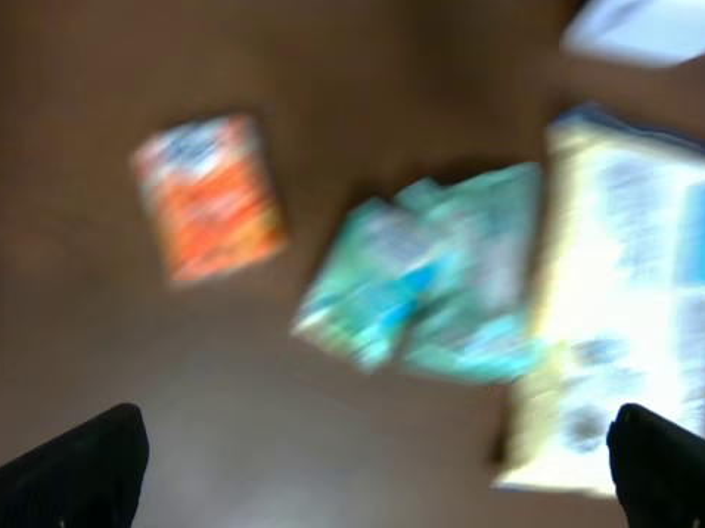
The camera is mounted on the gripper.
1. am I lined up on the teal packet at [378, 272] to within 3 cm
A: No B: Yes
A
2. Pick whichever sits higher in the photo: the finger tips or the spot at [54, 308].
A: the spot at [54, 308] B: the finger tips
A
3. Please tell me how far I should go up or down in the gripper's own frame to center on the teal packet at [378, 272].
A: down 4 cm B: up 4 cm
A
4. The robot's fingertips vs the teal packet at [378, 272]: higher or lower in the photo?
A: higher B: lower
B
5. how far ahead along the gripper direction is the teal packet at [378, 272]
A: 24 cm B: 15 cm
B
